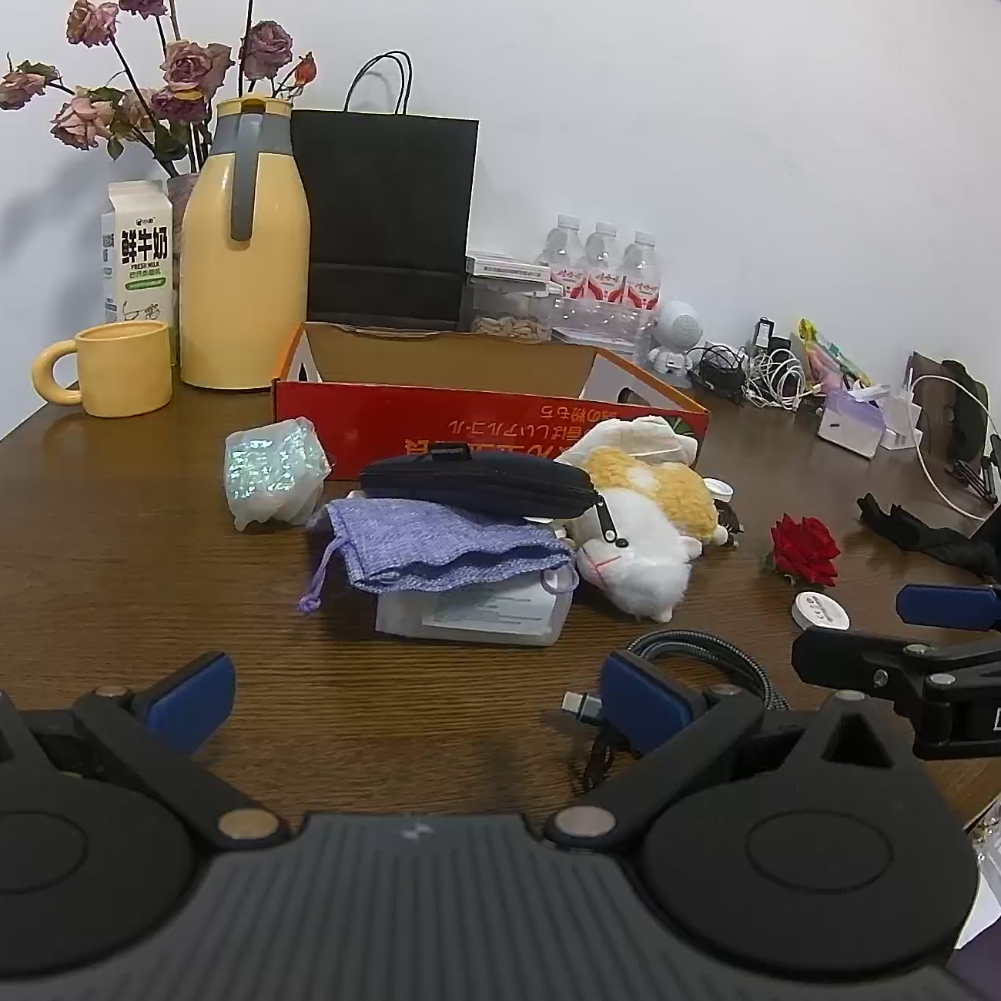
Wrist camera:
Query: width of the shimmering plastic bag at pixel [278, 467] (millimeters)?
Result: 58 mm.
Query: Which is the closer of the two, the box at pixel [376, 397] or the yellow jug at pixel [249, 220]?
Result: The box.
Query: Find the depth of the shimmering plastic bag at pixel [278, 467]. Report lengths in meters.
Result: 0.304 m.
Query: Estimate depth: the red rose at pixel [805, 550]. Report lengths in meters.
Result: 0.318 m.
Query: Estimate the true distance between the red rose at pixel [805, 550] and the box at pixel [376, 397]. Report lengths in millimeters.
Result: 302 mm.
